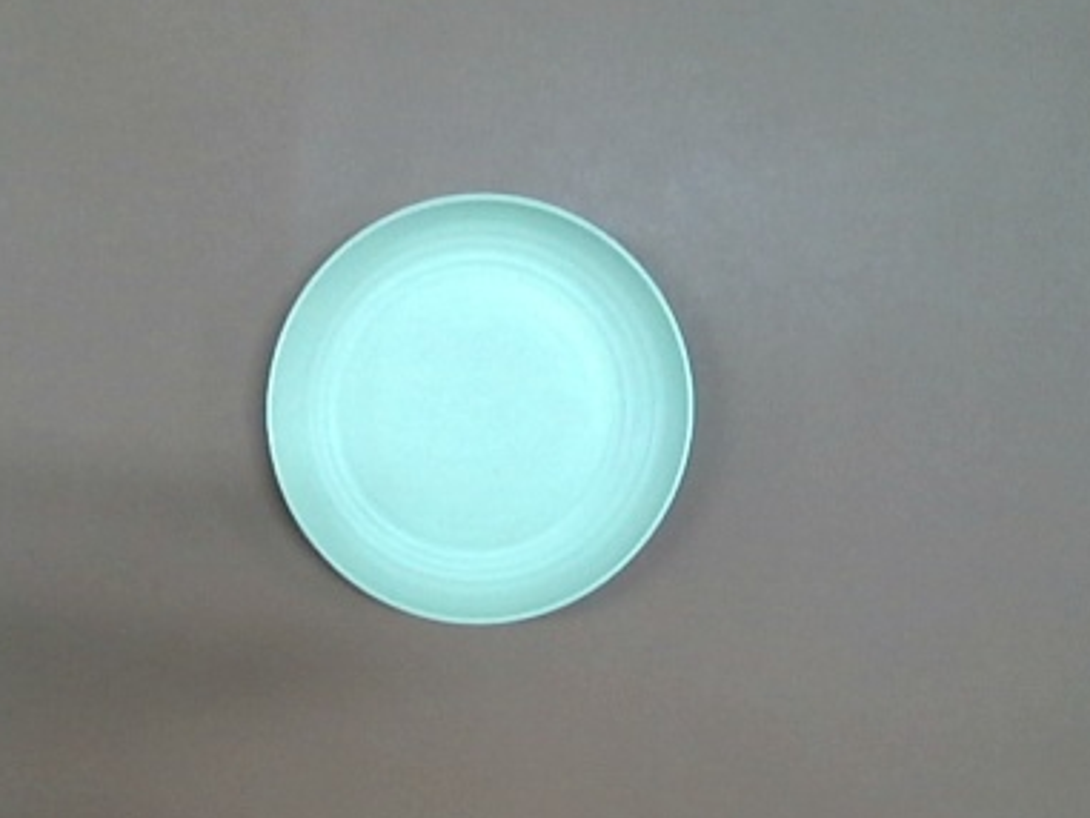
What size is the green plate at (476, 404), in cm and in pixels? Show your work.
True span ≈ 22.5 cm
Edges: (479, 195), (479, 622)
Apparent span = 622 - 195 = 427 px
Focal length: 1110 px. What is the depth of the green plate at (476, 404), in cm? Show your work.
Depth = focal length * true span / apparent span = 1110 * 22.5 / 427 = 58.5 cm
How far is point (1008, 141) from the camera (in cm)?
57.3
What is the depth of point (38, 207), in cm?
58.3
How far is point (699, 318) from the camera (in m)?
0.593
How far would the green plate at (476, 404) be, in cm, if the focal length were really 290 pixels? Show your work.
Depth = focal length * true span / apparent span = 290 * 22.5 / 427 = 15.3 cm
